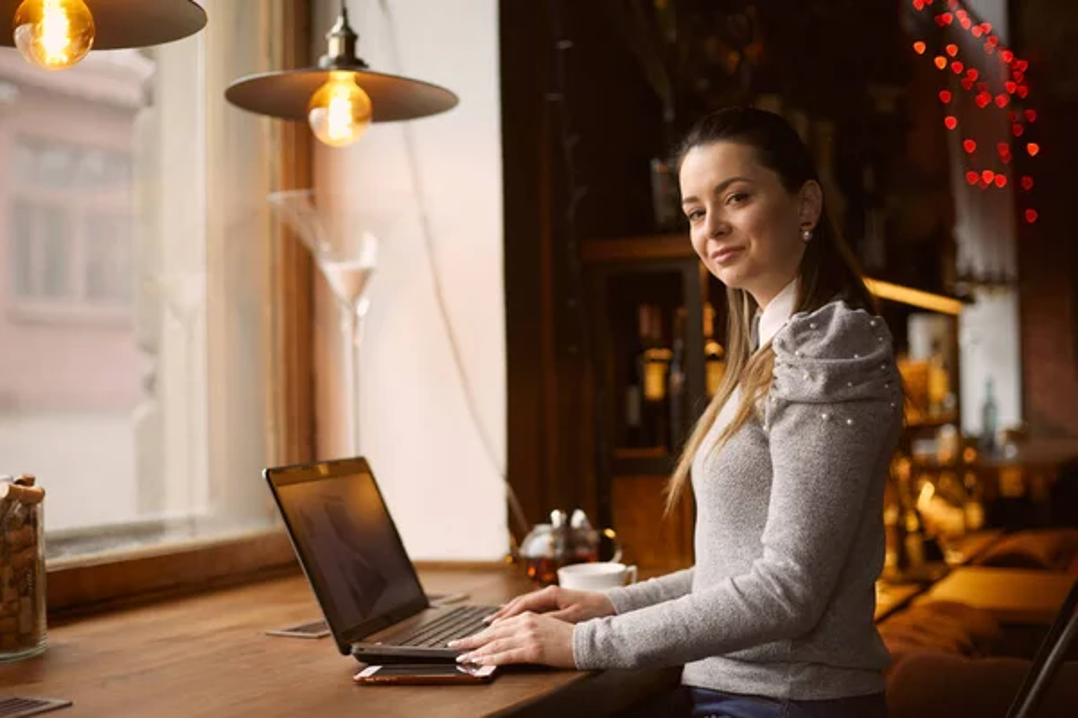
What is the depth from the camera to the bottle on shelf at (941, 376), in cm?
505.9
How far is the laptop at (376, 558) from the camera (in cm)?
178.9
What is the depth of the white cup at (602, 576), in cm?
190.9
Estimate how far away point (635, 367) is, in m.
3.21
